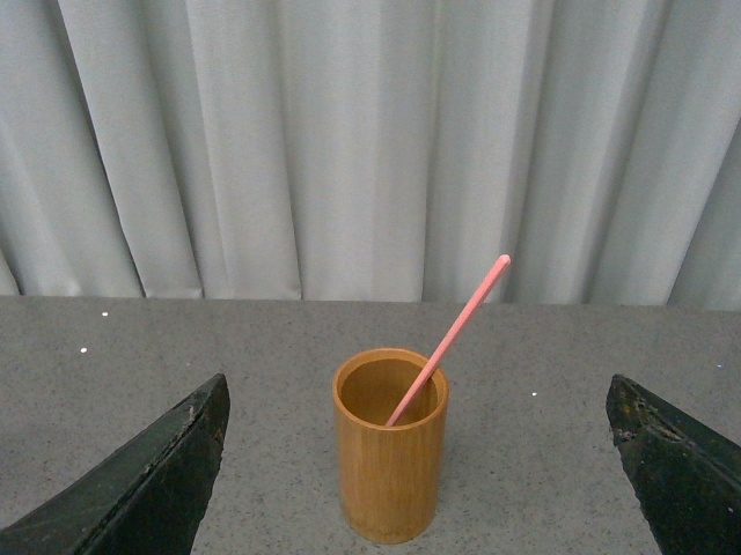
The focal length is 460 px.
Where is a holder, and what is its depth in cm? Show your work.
Position in the image: (391, 463)
Edges: (338, 445), (442, 445)
Apparent span = 442 - 338 = 104 px
Physical span ≈ 7.2 cm
Distance from the camera = focal length * physical span / apparent span = 460 * 7.2 / 104 = 31.8 cm
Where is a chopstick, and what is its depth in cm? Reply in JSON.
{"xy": [448, 340], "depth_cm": 31.7}
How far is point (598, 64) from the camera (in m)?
0.524
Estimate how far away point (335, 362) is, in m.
0.532
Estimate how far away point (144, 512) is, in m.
0.069
